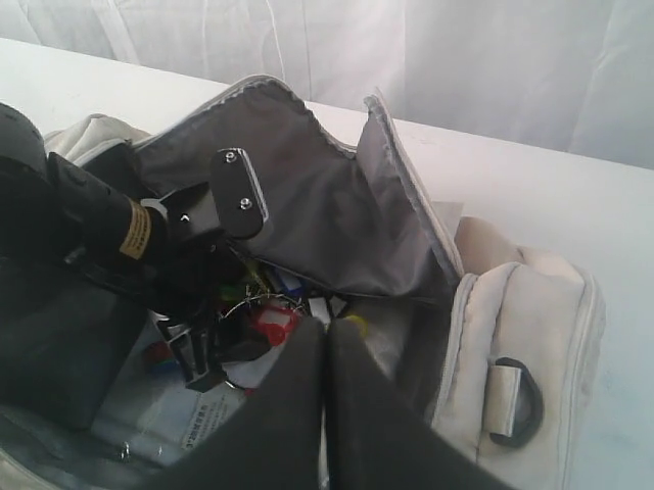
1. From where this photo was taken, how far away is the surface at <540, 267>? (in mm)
357 mm, roughly.
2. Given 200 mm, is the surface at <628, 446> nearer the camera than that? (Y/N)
N
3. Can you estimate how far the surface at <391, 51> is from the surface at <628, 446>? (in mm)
Estimated: 569 mm.
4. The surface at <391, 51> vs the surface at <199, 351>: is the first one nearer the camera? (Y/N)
N
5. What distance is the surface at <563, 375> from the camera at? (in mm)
Around 299 mm.
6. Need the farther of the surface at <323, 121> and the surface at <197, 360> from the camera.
Farther: the surface at <323, 121>
